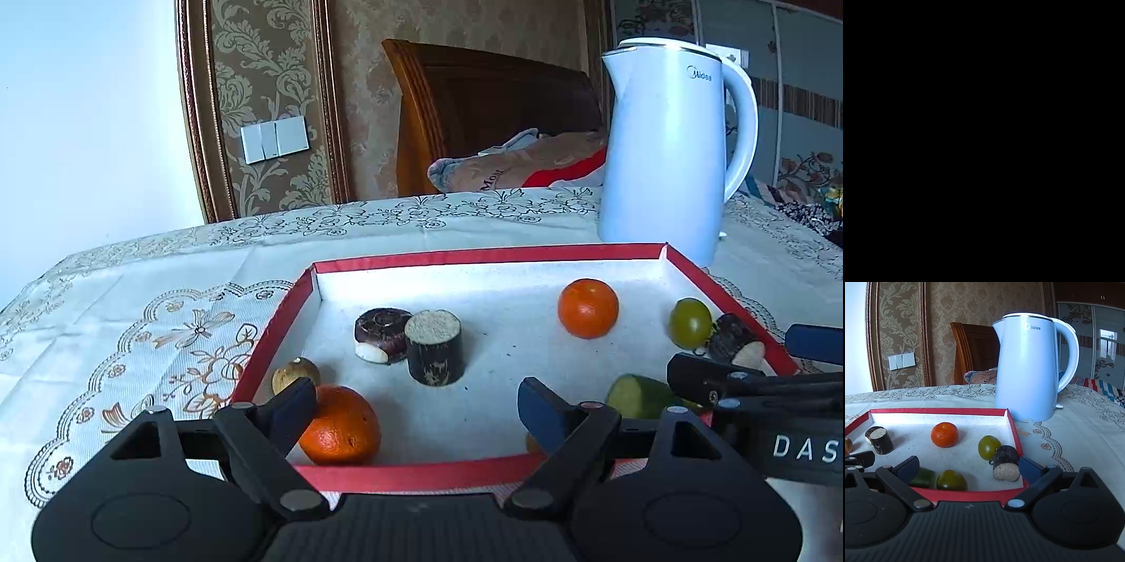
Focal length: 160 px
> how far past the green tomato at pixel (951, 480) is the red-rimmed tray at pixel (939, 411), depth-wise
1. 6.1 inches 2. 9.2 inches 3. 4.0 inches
1. 6.1 inches
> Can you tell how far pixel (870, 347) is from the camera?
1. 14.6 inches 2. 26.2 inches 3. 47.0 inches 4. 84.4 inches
2. 26.2 inches
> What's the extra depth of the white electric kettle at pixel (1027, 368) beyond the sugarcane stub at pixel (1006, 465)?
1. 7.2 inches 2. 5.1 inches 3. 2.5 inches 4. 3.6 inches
2. 5.1 inches
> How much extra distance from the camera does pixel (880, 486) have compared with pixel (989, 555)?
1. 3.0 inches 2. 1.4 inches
2. 1.4 inches
